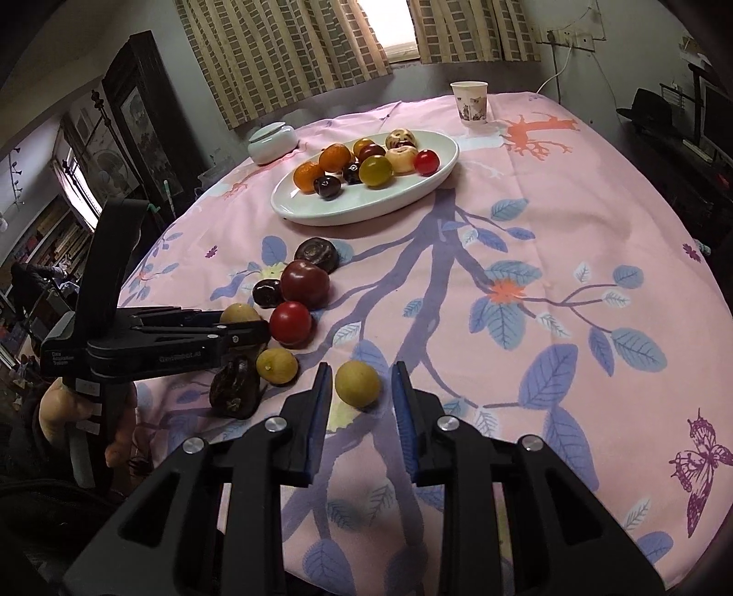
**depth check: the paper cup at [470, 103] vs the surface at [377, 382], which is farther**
The paper cup at [470, 103]

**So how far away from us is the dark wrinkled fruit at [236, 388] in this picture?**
Roughly 0.17 meters

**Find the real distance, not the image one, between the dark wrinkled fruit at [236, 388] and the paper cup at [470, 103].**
Roughly 0.56 meters

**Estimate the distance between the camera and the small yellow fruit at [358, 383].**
Roughly 0.15 meters

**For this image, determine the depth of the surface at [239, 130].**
Roughly 1.32 meters

